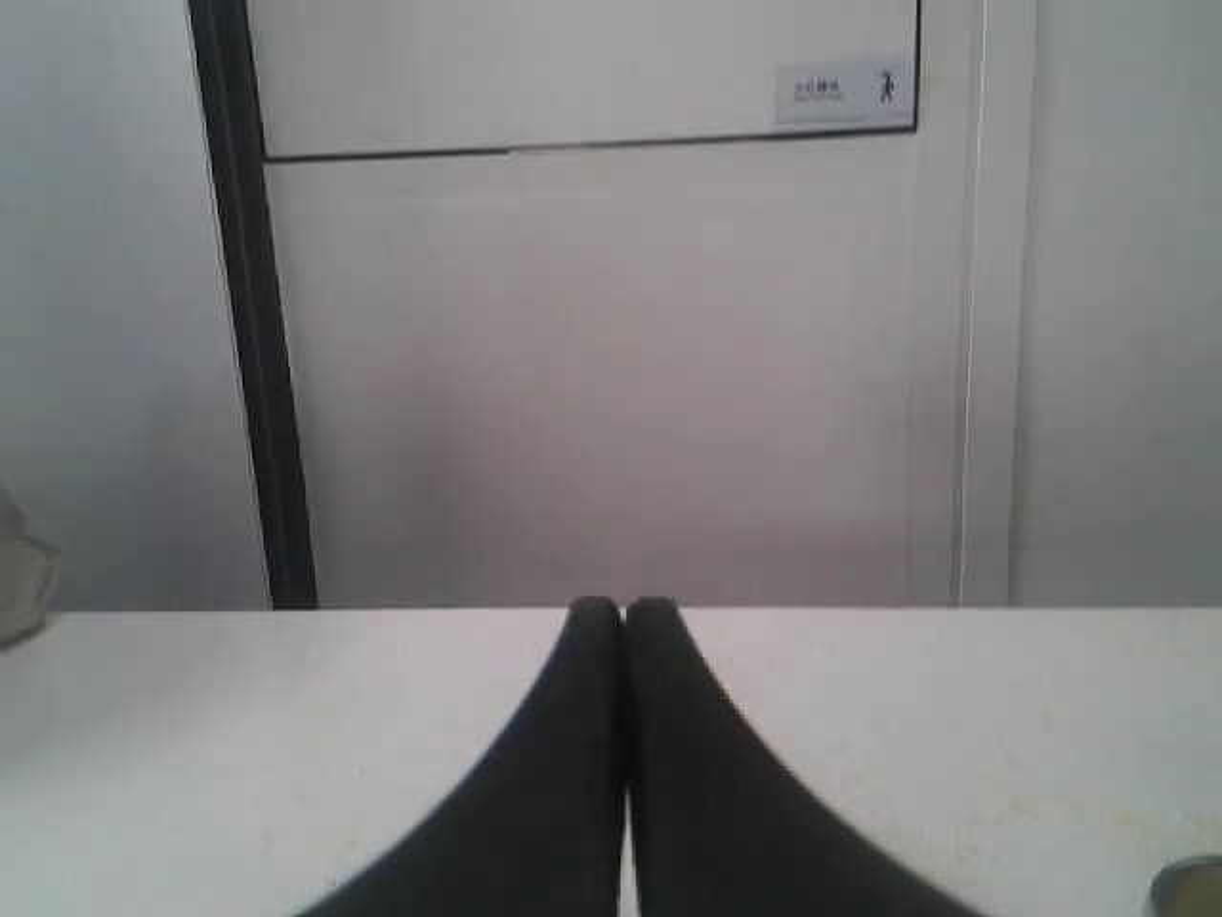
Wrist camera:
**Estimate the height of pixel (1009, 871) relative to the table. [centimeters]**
Approximately 0.0 centimetres.

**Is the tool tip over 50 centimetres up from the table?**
Nope.

